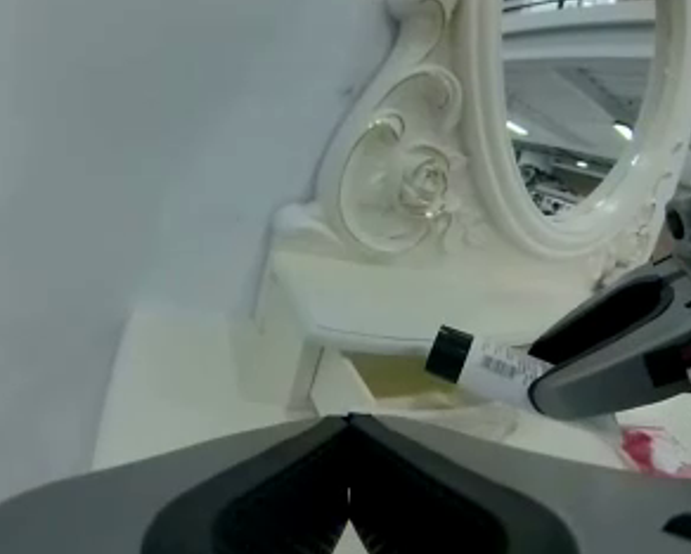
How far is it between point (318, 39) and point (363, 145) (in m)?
0.110

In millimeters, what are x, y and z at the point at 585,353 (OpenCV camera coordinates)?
(119, 41, 159)

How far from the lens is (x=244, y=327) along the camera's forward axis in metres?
0.357

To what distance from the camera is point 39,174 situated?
0.793 ft

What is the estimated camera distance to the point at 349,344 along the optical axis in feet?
0.740

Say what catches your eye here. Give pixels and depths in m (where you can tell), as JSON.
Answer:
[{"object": "tube", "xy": [488, 370], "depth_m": 0.192}, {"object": "drawer", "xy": [375, 384]}]

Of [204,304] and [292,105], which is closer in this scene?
[292,105]

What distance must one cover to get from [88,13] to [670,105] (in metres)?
0.829

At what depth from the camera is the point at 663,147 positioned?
482 mm

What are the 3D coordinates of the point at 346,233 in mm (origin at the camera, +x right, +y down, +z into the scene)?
(1, -41, 331)

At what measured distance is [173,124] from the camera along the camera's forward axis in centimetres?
27.3

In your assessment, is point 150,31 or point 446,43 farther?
point 446,43

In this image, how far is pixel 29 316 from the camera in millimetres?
285

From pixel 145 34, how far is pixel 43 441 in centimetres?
45.8

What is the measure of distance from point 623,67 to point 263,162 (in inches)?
144.10

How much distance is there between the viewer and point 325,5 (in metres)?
0.270

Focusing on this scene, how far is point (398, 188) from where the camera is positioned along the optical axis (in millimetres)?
325

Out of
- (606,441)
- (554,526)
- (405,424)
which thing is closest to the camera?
(554,526)
